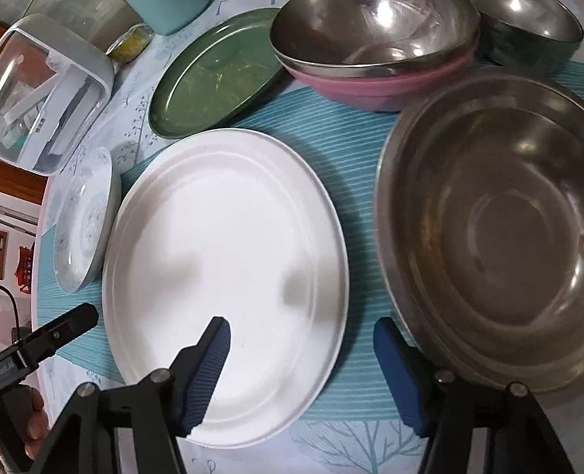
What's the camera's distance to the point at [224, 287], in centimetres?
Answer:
17.6 cm.
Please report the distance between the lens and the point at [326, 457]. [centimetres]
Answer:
12.3 cm.
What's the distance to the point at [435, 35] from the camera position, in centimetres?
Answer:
10.6 cm.
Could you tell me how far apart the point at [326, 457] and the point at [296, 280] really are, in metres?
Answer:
0.114 m.
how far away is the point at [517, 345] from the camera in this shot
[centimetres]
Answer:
9.0 cm.
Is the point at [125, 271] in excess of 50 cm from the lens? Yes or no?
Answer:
No.
